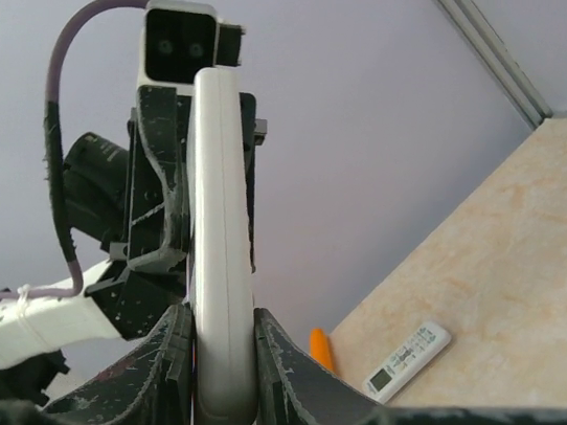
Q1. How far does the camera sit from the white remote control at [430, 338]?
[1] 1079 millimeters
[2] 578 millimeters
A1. [2] 578 millimeters

